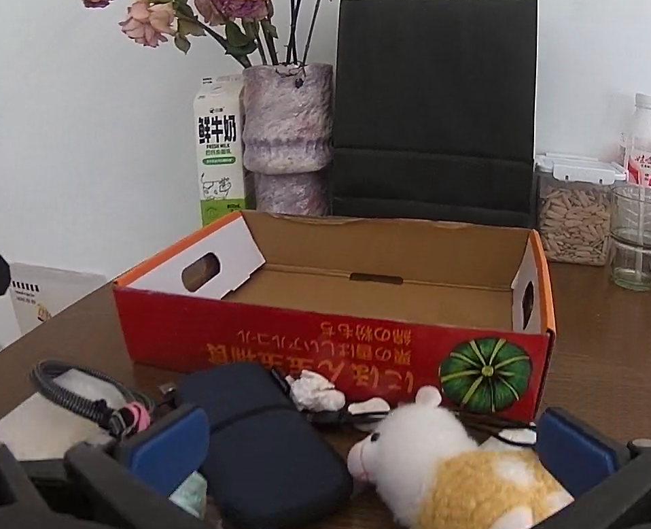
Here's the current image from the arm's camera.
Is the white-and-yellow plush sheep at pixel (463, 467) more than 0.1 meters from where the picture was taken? yes
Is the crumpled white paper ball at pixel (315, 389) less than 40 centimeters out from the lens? yes
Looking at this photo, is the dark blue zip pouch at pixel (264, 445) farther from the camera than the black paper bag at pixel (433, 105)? no
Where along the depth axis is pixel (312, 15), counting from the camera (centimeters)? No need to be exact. ~67 centimeters
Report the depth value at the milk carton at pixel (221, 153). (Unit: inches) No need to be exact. ~28 inches
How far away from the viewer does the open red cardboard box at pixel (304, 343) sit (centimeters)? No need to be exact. ~33 centimeters
